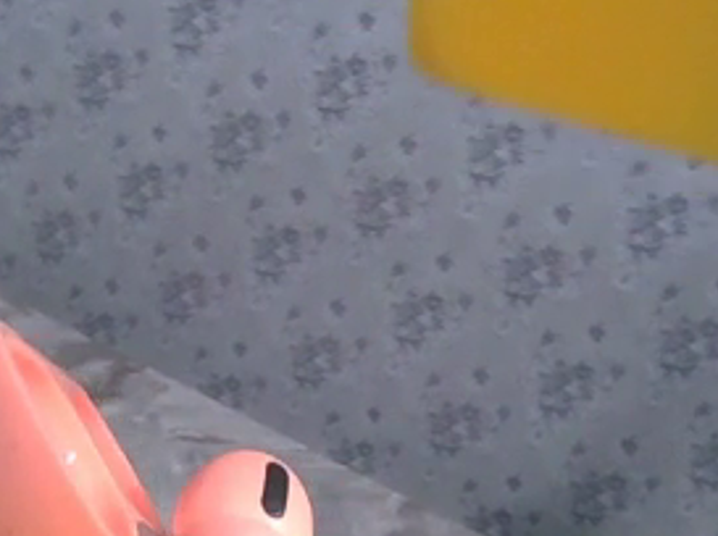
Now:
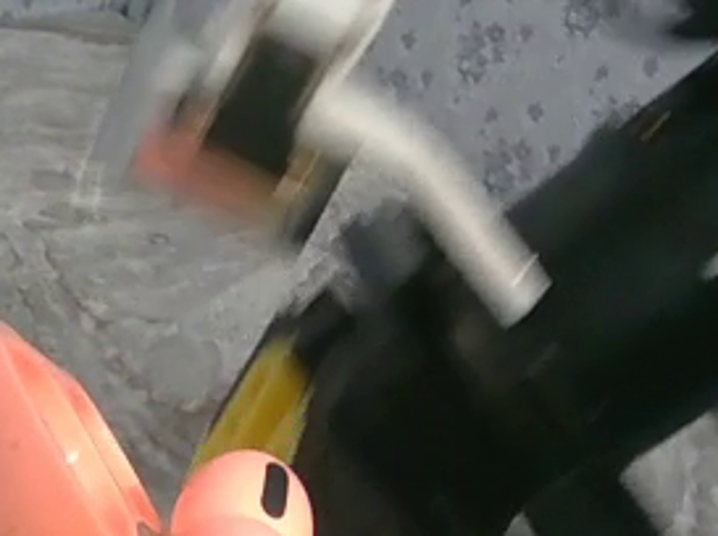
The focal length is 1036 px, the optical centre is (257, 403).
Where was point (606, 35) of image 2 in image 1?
[255, 169]
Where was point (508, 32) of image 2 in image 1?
[165, 170]
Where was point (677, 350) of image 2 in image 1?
moved
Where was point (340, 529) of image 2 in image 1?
out of view
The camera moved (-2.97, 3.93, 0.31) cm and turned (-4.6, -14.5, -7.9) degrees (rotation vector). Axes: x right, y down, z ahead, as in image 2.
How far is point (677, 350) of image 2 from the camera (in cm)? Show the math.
In image 1: it moved, so can't triangulate
Depth by eye ≈ 18.4 cm
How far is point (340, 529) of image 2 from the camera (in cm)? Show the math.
In image 1: out of view, so can't triangulate
Depth by eye ≈ 18.7 cm
